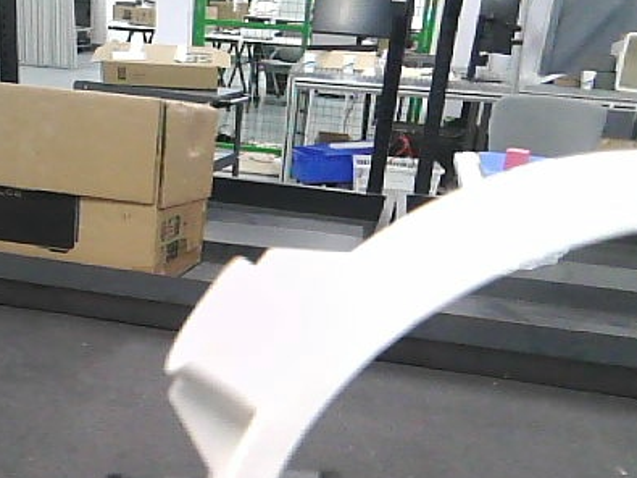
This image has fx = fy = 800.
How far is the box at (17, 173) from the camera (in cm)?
103.3
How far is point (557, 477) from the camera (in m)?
0.770
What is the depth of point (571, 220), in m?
0.093
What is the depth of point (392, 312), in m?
0.091
